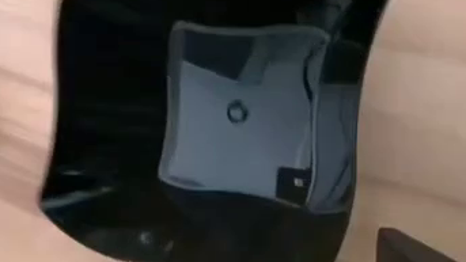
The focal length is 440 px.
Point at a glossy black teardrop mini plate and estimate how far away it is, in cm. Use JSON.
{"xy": [218, 22], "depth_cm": 12.5}
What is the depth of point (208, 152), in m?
0.14
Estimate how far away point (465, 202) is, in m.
0.13
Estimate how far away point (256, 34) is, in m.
0.12
